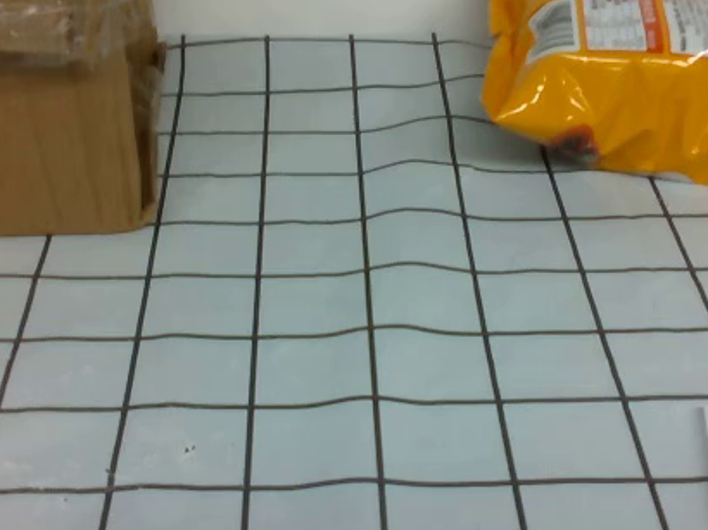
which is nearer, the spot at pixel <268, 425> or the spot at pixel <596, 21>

The spot at pixel <268, 425>.

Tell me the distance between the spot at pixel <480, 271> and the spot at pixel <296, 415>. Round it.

About 4 inches.

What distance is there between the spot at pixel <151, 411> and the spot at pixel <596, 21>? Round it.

About 10 inches.

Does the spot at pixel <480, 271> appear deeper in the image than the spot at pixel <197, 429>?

Yes.

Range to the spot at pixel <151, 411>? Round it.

About 14 inches.

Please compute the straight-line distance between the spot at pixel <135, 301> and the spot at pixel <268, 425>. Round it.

About 3 inches.

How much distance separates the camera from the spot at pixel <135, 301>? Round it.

About 16 inches.

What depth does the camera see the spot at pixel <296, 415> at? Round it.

About 14 inches.

